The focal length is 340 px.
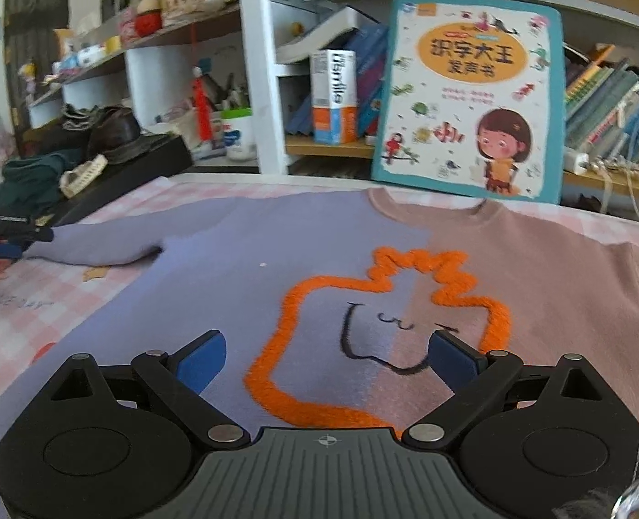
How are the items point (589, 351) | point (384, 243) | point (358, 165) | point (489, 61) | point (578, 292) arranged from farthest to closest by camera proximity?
point (358, 165)
point (489, 61)
point (384, 243)
point (578, 292)
point (589, 351)

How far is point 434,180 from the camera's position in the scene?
0.41 m

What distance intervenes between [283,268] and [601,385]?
22.8 centimetres

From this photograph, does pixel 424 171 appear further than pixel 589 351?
Yes

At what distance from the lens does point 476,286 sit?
225mm

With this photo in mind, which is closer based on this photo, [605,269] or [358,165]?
[605,269]

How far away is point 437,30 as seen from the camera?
0.37m

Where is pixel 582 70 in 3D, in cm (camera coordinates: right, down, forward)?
(37.3, -26.6, 32.0)

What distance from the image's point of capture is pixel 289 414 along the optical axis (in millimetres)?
150

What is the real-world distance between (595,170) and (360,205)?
0.35 metres

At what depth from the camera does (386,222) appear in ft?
1.07

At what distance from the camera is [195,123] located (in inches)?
26.77

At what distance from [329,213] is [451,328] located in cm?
19.1

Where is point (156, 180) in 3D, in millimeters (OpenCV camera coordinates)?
(-286, -136, 541)

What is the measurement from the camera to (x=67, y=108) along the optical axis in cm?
52.6

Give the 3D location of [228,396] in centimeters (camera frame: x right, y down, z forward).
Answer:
(-4.6, 6.9, 15.9)

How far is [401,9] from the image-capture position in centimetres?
38.3

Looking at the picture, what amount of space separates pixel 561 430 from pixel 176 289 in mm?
250

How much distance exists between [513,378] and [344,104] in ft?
1.57

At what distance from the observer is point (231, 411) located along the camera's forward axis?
0.492 ft

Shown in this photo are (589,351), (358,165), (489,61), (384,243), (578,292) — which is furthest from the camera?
(358,165)

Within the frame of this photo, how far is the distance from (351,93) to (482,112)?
0.20m
